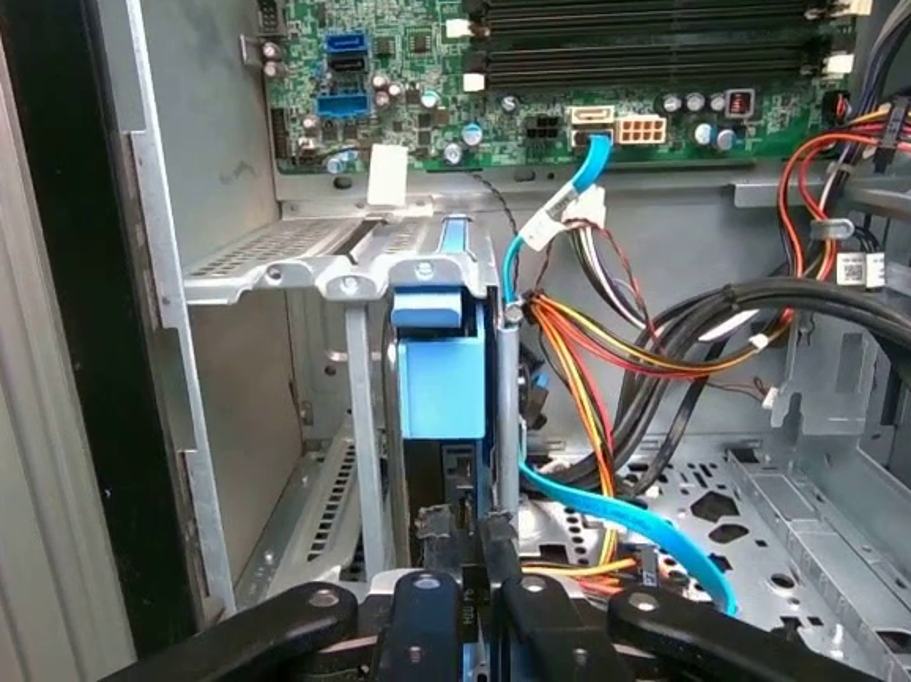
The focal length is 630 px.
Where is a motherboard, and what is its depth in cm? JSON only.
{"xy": [475, 48], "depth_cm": 25.8}
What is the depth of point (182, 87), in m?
0.20
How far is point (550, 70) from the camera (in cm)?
25.8
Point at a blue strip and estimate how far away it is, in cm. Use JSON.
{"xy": [612, 509], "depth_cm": 20.3}
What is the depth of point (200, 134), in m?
0.21
